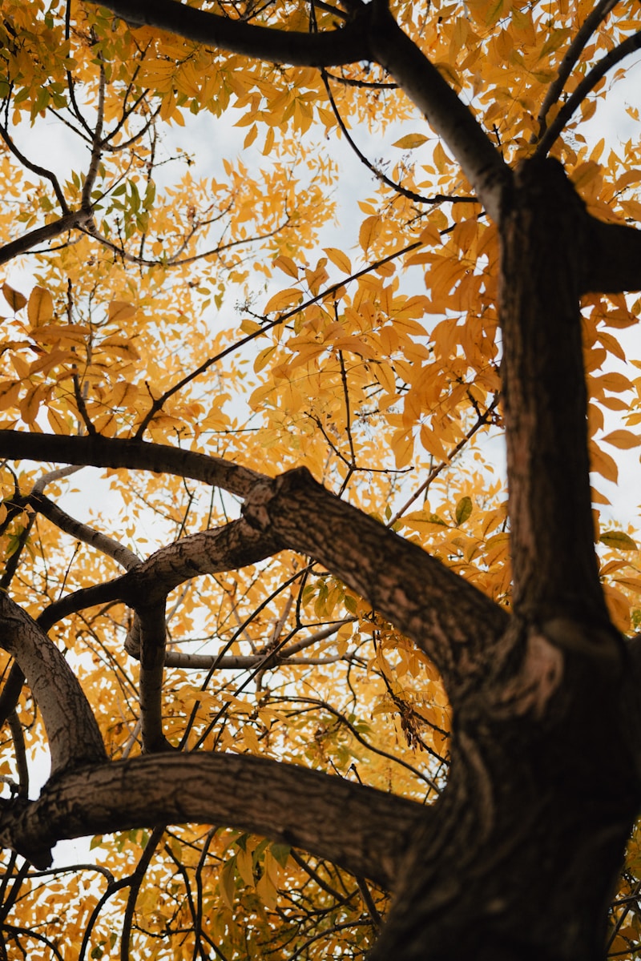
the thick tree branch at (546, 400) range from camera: 138 cm
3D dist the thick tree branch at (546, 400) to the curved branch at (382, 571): 47 cm
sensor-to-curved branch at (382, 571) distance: 156 cm
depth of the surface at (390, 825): 138 cm
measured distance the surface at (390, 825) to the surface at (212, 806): 37 cm
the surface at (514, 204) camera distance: 150 cm
